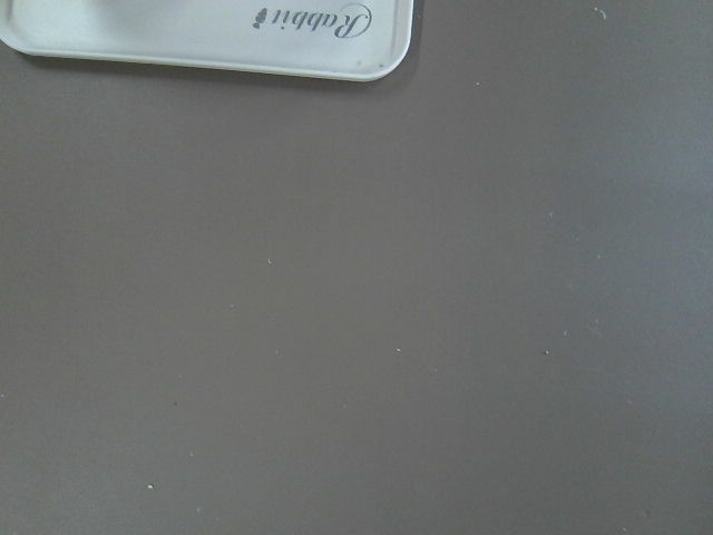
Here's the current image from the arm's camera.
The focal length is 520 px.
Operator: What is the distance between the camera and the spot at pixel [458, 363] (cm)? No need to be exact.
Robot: 38 cm
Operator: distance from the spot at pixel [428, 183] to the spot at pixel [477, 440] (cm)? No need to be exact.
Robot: 19 cm
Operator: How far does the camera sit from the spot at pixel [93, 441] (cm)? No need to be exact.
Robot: 37 cm
